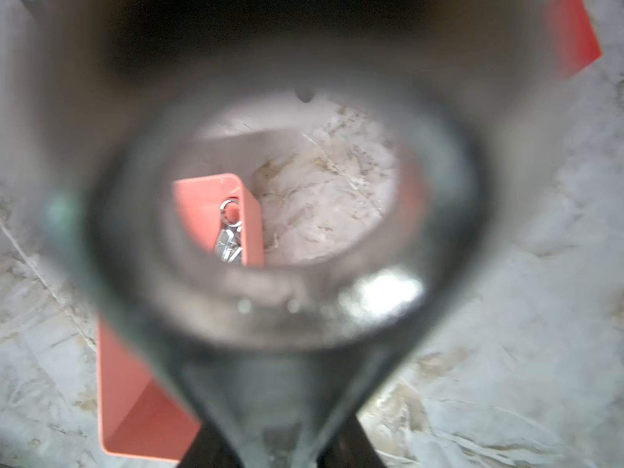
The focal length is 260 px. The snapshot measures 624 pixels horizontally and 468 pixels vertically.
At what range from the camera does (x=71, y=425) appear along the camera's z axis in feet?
1.053

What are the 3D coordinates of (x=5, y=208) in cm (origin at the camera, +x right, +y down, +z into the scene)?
(-46.4, -3.5, 34.3)

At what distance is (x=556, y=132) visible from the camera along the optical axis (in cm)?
27.5

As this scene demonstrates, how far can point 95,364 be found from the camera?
1.051ft

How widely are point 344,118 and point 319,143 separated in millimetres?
37

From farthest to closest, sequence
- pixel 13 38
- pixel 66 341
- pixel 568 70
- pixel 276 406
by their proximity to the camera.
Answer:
pixel 13 38, pixel 66 341, pixel 568 70, pixel 276 406

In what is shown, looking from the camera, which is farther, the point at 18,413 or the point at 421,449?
the point at 18,413

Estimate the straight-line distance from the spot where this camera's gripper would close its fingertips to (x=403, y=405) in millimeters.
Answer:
242

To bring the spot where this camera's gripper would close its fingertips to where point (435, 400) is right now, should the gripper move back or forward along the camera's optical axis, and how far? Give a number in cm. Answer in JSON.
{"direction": "forward", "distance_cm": 18.5}

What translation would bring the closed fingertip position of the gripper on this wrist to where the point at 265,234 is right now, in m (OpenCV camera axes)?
(-0.045, -0.049, 0.207)

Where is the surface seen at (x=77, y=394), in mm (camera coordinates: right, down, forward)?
(-320, 204, 322)

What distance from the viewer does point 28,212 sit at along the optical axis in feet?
1.111

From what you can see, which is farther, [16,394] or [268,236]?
[16,394]

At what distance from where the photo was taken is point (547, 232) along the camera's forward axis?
27.5 cm

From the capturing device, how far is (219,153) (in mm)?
310

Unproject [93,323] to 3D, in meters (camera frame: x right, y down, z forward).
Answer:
(-0.297, 0.114, 0.322)

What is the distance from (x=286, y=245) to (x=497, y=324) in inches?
8.68

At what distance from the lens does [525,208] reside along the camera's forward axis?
277mm

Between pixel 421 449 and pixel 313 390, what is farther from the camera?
pixel 421 449

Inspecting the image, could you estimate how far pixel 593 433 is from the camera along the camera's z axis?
26.7 centimetres

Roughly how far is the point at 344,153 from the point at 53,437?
525 mm

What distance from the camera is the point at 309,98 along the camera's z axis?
0.297 m

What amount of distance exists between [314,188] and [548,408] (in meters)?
0.294

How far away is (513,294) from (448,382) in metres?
0.101

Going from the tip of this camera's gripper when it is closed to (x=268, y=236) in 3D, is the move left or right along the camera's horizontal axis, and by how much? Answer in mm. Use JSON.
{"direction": "left", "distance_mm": 41}

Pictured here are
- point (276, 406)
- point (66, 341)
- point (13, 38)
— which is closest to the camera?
point (276, 406)

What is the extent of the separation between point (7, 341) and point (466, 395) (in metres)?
0.602
